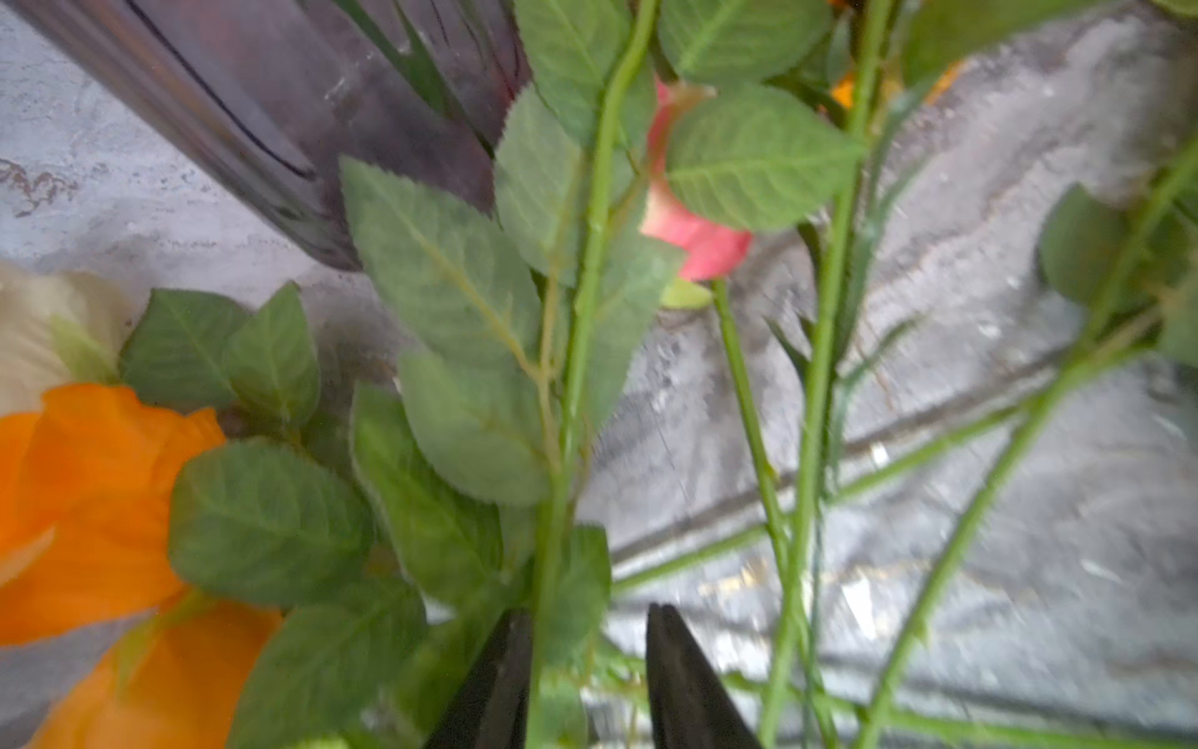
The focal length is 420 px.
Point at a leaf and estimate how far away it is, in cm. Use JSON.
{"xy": [272, 528], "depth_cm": 11.2}
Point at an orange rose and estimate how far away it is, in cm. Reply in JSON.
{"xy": [93, 459], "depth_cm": 11.1}
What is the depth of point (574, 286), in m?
0.108
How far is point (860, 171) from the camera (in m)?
0.109
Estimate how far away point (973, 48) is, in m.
0.084
